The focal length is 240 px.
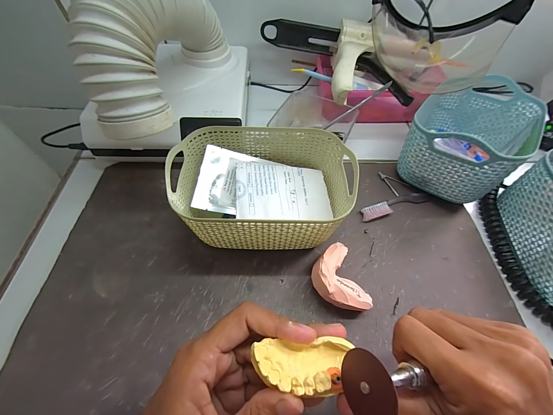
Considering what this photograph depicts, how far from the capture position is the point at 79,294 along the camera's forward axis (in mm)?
235

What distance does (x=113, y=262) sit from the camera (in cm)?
25.2

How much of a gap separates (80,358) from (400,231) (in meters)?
0.352

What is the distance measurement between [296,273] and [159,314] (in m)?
0.143

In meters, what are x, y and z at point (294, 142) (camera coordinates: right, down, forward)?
(0.021, -0.075, 0.272)

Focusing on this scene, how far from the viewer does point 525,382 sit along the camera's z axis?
0.114 metres

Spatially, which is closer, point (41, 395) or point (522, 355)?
point (522, 355)

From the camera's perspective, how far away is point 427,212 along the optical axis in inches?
11.84

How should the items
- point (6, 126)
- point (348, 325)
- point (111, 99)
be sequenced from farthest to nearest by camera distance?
point (6, 126) > point (348, 325) > point (111, 99)

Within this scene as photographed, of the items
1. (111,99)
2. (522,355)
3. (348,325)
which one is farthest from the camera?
(348,325)

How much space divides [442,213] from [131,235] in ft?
1.247

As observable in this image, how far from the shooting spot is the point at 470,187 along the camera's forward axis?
265 millimetres

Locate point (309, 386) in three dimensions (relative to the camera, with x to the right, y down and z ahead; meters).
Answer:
(0.018, 0.097, 0.128)

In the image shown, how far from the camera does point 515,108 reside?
31.3cm

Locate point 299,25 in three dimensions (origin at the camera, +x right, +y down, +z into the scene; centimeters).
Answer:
(3.4, -26.6, 34.3)

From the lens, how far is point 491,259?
0.271 metres

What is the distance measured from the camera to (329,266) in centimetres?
22.9

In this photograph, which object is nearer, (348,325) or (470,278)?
(348,325)

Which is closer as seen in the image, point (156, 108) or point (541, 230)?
point (156, 108)

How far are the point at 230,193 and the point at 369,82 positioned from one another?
0.903 feet

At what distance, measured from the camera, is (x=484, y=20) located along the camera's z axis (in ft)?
1.020

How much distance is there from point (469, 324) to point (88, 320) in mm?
316

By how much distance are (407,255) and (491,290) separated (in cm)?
8.9
